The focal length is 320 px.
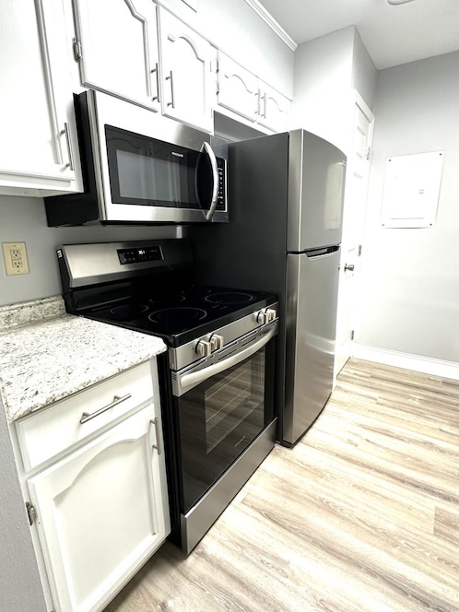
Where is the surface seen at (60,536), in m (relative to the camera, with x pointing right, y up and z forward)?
(-0.44, -0.60, 0.83)

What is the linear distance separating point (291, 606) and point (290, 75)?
2.92 meters

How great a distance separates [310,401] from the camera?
194 centimetres

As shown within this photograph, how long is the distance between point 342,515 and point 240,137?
7.21 feet

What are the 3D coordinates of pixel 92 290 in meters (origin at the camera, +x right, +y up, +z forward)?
(-0.62, 0.07, 1.41)

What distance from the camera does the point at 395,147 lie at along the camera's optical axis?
259cm

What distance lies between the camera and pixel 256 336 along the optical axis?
145cm

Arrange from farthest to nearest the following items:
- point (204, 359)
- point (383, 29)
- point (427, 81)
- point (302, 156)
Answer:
1. point (427, 81)
2. point (383, 29)
3. point (302, 156)
4. point (204, 359)

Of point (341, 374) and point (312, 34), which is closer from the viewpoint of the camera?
point (312, 34)

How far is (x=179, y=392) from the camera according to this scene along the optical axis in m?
1.05

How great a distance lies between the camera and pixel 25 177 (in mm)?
965

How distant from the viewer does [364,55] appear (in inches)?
88.1

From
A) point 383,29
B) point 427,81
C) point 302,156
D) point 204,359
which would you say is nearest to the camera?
point 204,359

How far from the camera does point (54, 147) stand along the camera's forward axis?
1.01m

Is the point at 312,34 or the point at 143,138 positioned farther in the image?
the point at 312,34

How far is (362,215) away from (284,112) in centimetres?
109

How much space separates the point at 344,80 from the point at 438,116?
3.00 ft

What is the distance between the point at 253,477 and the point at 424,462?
0.95 metres

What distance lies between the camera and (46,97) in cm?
98

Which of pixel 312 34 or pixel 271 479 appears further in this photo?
pixel 312 34

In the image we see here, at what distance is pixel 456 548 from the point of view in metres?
1.29

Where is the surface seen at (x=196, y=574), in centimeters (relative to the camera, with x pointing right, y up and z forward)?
(-12, -100, 119)

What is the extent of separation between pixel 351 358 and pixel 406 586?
81.2 inches
